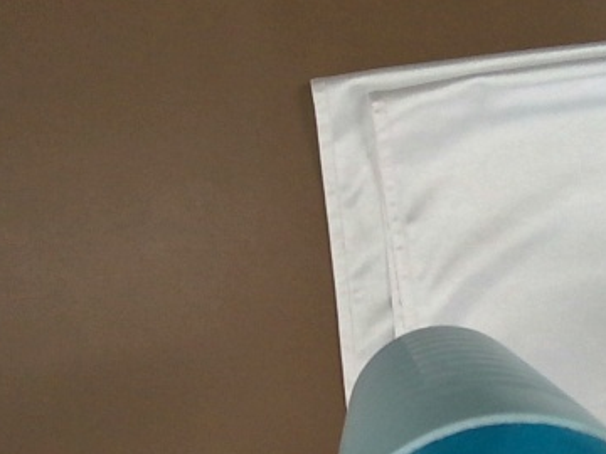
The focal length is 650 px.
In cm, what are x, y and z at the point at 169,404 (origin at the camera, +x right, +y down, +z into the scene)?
(-10.2, 13.8, 50.9)

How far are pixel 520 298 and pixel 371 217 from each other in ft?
0.423

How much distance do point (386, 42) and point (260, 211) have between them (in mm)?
158

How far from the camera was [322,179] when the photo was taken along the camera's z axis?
0.500 metres

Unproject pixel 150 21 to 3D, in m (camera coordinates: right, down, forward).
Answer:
(-0.113, -0.155, 0.520)

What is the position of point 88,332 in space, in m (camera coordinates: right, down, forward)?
(-0.164, 0.082, 0.518)

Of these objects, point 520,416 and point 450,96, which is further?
point 450,96

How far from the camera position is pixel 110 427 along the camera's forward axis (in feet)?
1.685

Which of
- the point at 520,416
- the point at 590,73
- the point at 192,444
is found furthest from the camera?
the point at 192,444

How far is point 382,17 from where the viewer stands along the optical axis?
49.8 centimetres

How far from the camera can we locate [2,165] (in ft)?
1.738

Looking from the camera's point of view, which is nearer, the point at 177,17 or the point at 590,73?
the point at 590,73

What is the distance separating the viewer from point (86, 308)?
0.519m

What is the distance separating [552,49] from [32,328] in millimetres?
450

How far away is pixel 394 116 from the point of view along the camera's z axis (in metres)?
0.488

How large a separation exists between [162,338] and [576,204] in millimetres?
332

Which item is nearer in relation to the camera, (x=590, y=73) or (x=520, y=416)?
(x=520, y=416)

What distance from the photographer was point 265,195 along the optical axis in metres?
0.505

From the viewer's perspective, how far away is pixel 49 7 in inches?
20.85

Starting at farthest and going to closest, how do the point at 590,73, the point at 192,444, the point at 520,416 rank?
the point at 192,444, the point at 590,73, the point at 520,416

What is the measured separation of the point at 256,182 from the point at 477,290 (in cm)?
18.6

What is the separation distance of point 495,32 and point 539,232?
154 millimetres

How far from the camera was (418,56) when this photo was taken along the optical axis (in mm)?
494
